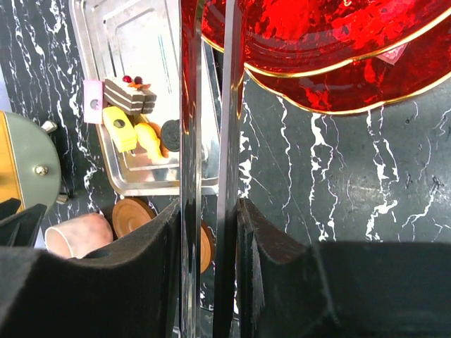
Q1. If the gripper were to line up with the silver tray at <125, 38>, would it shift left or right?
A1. left

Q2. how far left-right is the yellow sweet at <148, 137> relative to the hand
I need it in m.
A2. 0.103 meters to the left

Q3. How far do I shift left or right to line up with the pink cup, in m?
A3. 0.247 meters to the left

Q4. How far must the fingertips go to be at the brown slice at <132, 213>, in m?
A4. 0.371 meters

